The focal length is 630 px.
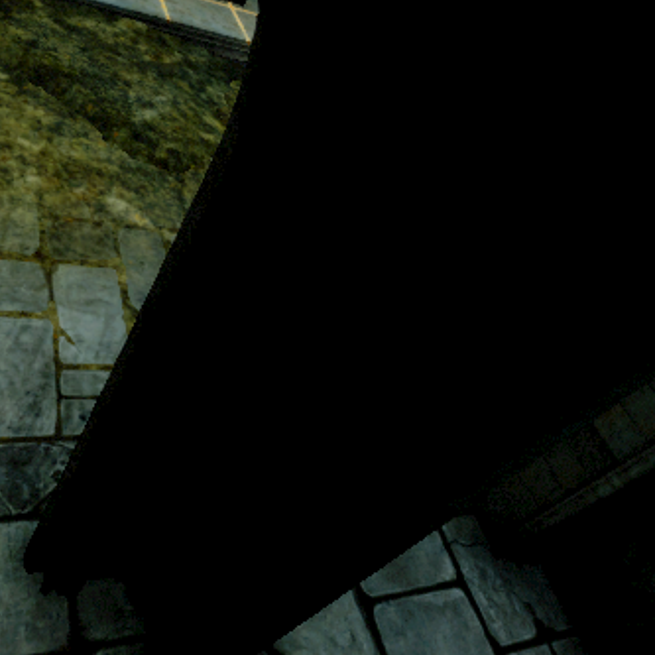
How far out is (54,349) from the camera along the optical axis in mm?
3969

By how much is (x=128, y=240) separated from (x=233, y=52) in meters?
3.99

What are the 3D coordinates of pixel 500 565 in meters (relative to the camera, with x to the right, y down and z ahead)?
(1.11, 1.56, 4.85)

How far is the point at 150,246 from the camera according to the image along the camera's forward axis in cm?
496

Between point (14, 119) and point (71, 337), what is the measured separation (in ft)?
7.88

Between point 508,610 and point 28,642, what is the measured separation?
3012 millimetres

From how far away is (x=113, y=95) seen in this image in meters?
5.81

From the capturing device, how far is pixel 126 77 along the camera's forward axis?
240 inches

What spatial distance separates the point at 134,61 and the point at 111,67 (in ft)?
1.26

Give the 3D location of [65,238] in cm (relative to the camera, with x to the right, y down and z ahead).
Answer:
(-203, -69, 456)

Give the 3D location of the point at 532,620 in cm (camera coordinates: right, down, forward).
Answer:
(125, 183, 471)

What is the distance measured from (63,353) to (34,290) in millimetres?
554

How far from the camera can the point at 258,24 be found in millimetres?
1251

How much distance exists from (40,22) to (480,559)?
251 inches

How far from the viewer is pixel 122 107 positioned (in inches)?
227

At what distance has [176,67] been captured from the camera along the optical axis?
6809 mm

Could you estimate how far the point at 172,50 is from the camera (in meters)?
6.96

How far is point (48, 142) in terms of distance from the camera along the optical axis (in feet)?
16.7
